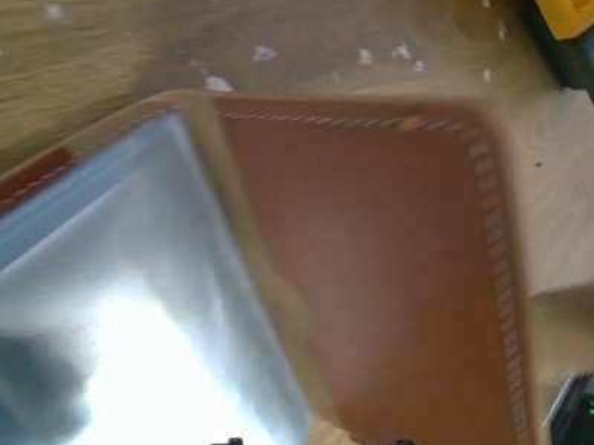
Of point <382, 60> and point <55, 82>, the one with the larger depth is point <382, 60>.
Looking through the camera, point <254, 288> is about 14 cm away.
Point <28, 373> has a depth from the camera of 10 cm.
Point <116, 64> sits 12 cm from the camera.
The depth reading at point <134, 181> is 12 cm.
